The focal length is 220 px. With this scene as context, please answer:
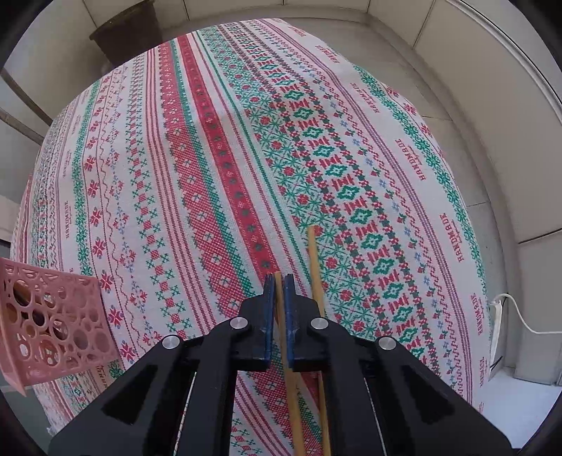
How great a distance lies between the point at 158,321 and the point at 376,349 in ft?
0.424

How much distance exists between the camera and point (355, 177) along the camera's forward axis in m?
0.141

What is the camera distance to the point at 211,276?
125 mm

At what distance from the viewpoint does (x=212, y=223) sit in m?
0.132

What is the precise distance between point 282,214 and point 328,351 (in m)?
0.088

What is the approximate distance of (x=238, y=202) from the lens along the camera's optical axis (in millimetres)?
137

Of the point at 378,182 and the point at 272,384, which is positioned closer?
the point at 272,384

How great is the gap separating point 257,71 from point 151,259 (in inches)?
7.12

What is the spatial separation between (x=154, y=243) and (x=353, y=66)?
24.3 cm

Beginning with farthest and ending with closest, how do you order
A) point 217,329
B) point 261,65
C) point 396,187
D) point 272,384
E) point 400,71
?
point 400,71
point 261,65
point 396,187
point 272,384
point 217,329

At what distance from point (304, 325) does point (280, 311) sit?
3.8 cm

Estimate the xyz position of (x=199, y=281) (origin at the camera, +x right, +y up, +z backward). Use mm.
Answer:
(-50, -32, -124)

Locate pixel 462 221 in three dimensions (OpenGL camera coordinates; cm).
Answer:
(15.1, 0.6, -13.3)

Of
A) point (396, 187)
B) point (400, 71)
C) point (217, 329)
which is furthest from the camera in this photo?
point (400, 71)

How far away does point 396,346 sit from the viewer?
63 millimetres

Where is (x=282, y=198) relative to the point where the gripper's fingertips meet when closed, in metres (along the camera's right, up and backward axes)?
(0.001, 0.054, -0.007)

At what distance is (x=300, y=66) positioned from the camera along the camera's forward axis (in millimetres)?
162

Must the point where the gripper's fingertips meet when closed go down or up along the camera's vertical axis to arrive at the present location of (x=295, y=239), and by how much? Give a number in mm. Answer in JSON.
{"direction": "up", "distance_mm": 29}

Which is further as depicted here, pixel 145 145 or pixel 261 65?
pixel 261 65

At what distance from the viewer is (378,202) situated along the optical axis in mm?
136

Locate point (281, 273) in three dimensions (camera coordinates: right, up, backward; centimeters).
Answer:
(0.0, -2.6, -12.6)

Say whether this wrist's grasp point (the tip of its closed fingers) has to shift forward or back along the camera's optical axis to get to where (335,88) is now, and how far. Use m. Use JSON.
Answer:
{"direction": "forward", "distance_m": 0.027}

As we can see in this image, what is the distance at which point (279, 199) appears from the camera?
137mm

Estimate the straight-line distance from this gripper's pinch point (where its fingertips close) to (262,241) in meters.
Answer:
0.029

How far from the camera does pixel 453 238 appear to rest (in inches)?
5.09

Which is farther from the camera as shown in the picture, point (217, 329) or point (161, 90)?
point (161, 90)

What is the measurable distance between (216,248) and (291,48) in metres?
0.219
